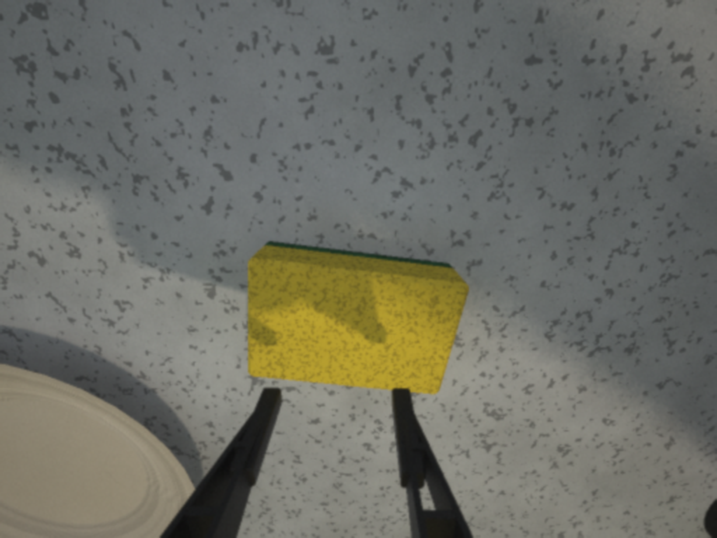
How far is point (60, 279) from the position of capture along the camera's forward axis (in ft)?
0.473

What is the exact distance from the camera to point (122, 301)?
149mm

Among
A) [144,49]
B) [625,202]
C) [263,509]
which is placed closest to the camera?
[144,49]

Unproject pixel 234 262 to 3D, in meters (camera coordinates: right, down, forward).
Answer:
(-0.059, -0.003, 0.142)

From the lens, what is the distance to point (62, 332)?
155 mm

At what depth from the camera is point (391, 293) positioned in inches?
4.67

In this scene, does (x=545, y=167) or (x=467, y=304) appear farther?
(x=467, y=304)

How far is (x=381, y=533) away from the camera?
219 millimetres

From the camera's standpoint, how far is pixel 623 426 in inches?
7.16

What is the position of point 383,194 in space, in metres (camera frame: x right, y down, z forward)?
(0.011, -0.033, 0.131)

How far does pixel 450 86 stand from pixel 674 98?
0.090 meters

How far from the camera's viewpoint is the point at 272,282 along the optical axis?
116 millimetres

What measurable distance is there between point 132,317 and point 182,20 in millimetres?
134

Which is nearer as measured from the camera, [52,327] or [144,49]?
[144,49]

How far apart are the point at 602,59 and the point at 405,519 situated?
0.285 metres

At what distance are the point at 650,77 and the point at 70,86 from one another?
8.88 inches

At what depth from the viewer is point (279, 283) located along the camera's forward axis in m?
0.117

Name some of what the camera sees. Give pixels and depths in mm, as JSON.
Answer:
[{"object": "sponge", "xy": [352, 317], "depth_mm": 122}, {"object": "plate", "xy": [80, 465], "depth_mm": 185}]
